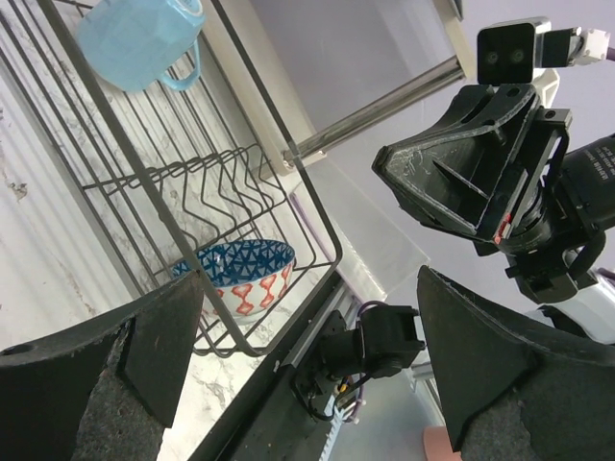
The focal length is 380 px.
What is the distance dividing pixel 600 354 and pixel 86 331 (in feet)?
0.343

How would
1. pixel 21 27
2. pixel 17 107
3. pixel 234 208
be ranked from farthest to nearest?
pixel 234 208 > pixel 21 27 > pixel 17 107

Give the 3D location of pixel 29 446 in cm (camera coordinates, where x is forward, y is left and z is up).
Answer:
(6.3, 4.8, -3.6)

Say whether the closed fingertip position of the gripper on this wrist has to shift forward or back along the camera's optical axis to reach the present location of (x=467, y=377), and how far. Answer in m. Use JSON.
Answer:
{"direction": "back", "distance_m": 0.048}

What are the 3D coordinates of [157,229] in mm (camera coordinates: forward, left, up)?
(399, 165, 3)

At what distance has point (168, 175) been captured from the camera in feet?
1.429

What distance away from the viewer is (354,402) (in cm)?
58.4

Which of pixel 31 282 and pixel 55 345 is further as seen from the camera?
pixel 31 282

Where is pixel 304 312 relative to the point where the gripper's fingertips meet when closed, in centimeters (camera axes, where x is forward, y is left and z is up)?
(43.9, 1.2, -10.7)

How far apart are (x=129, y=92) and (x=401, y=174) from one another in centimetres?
37.8

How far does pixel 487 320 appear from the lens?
92 mm

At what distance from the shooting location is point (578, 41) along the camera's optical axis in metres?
0.248

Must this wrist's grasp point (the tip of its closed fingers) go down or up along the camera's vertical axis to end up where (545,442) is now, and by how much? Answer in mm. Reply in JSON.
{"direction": "down", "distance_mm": 21}

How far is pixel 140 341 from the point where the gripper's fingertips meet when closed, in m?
0.069

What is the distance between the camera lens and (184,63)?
0.555 meters

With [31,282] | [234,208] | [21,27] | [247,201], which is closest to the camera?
[31,282]

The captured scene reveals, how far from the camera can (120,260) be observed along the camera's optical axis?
34.9 cm

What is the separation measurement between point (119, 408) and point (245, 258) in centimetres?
32.8

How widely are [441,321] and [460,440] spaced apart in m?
0.034

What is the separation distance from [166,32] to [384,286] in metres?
0.656

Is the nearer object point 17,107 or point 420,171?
point 420,171

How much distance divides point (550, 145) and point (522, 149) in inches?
0.65

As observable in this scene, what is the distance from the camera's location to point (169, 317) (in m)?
0.115

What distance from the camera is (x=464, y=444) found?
4.07 inches

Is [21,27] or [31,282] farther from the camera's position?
[21,27]

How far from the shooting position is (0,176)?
11.33 inches

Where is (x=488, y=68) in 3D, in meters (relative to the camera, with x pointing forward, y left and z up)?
(0.271, -0.128, 0.119)
